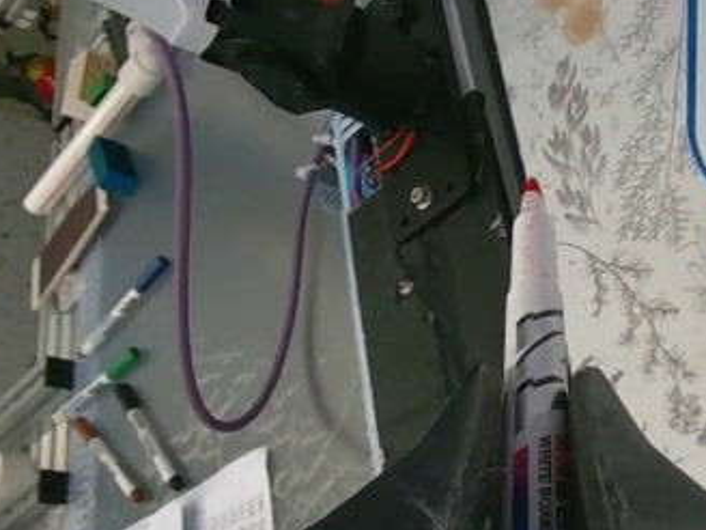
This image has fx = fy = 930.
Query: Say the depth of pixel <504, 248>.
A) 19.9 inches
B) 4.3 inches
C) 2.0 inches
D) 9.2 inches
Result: A)
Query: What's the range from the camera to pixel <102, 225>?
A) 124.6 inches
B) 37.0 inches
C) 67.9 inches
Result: B)
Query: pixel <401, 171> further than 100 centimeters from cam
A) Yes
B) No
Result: B)
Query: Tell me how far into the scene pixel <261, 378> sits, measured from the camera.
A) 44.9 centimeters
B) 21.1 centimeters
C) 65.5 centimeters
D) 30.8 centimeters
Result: C)
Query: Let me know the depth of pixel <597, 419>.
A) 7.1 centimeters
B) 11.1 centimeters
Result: B)
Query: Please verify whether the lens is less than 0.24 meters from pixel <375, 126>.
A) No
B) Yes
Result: A)
